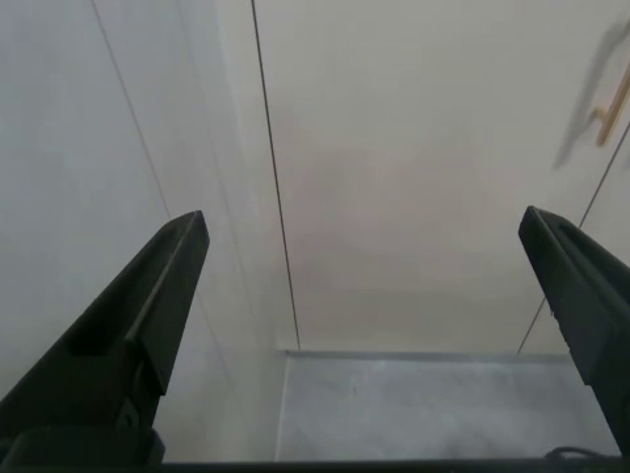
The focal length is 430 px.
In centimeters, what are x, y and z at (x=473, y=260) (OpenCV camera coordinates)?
(22.1, 3.4, 58.6)

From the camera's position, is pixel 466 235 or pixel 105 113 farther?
pixel 466 235

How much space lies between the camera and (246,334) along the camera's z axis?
0.521 metres

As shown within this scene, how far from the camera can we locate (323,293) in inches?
25.20

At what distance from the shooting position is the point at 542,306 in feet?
2.154

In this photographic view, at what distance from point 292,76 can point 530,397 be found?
719 millimetres

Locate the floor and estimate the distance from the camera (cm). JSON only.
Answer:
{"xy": [415, 407], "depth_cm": 78.0}

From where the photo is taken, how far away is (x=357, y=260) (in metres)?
0.591

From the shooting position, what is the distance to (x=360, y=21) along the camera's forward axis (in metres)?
0.375

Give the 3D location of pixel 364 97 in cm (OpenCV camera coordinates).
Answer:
(4.9, -13.8, 42.5)

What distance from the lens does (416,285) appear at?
625 mm

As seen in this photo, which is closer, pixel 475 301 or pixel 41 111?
pixel 41 111

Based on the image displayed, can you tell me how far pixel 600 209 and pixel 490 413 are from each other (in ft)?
1.433

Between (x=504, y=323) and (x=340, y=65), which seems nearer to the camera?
(x=340, y=65)

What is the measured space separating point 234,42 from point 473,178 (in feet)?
0.971

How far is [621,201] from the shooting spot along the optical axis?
0.506m

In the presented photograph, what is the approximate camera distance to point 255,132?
453 millimetres

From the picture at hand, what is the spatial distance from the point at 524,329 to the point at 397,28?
54.5cm
